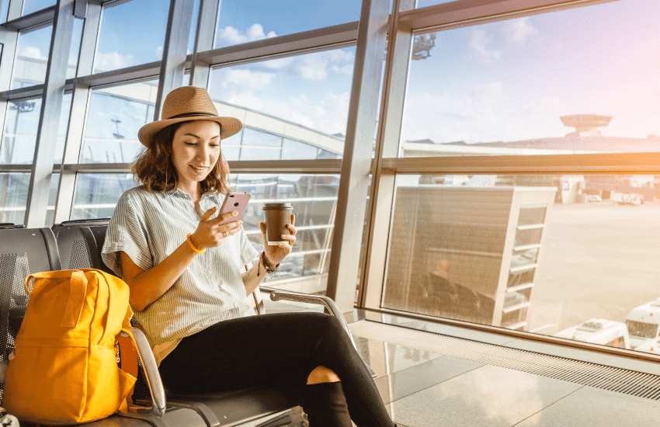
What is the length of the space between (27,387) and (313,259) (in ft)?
12.1

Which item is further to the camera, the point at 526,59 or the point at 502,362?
the point at 526,59

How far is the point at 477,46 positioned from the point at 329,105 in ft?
4.62

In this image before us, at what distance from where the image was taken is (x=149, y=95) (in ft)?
20.6

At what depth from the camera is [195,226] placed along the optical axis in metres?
1.67

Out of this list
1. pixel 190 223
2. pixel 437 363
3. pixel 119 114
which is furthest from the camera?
pixel 119 114

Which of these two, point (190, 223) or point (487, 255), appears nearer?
point (190, 223)

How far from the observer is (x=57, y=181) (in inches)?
279

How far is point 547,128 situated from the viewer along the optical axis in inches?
147

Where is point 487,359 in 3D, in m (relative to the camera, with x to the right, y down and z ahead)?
(0.93, 0.86, 3.12)

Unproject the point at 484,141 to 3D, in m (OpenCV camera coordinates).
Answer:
(1.16, -0.54, 3.97)

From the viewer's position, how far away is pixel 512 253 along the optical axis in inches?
150

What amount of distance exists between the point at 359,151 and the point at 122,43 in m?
4.26

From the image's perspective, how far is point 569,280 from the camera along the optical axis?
141 inches

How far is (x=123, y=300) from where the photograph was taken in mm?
1258

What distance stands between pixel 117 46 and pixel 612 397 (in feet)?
21.8

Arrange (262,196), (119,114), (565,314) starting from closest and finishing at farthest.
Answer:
(565,314)
(262,196)
(119,114)

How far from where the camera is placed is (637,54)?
11.4 ft

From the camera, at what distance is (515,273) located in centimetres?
377

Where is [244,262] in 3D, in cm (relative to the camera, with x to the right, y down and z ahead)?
(-30, 17, 187)

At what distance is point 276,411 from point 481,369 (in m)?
1.80

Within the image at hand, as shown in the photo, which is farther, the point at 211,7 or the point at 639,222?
the point at 211,7

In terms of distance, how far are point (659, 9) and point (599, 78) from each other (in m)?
0.52
